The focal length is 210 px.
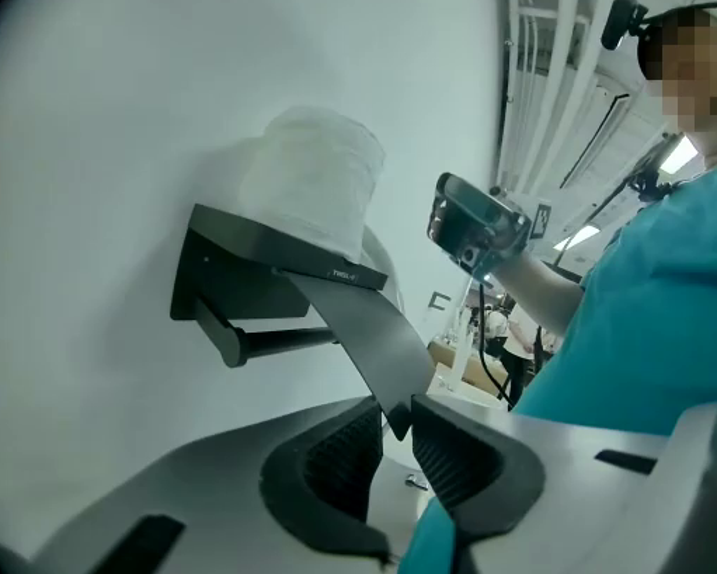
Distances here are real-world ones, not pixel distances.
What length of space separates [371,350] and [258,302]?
0.173 meters

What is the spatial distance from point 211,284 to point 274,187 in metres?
0.118

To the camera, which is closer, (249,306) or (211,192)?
(211,192)

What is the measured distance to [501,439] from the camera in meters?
0.050

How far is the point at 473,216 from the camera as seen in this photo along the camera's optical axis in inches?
8.54

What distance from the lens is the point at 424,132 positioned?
1.389 feet

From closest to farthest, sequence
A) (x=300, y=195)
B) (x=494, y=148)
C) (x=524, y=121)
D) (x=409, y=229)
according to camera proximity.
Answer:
(x=300, y=195) < (x=409, y=229) < (x=524, y=121) < (x=494, y=148)

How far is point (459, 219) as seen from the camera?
0.260 metres

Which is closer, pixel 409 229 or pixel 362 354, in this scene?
pixel 362 354

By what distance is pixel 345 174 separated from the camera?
0.144 meters

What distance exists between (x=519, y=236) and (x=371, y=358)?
0.837ft

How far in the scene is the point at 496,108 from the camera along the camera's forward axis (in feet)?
3.270

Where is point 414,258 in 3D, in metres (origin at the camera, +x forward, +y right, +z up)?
(0.702, 0.190, 0.098)

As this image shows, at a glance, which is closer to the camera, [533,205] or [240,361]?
[240,361]

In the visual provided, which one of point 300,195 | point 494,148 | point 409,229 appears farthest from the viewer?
point 494,148

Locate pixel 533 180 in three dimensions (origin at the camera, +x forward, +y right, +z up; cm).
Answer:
(156.2, 171.6, 111.5)

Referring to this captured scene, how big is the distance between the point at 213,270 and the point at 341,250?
129 millimetres

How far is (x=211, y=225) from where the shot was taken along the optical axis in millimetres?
126

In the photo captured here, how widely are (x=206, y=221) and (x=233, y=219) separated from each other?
0.039 metres

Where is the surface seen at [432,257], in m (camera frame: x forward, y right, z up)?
(0.911, 0.333, 0.136)

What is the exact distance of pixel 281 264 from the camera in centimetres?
12.4

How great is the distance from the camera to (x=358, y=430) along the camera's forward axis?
0.252 feet

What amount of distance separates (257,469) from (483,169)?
5.821 feet
